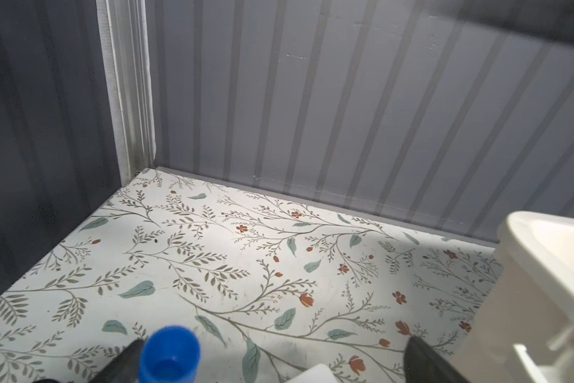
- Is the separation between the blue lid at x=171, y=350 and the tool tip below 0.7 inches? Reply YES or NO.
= NO.
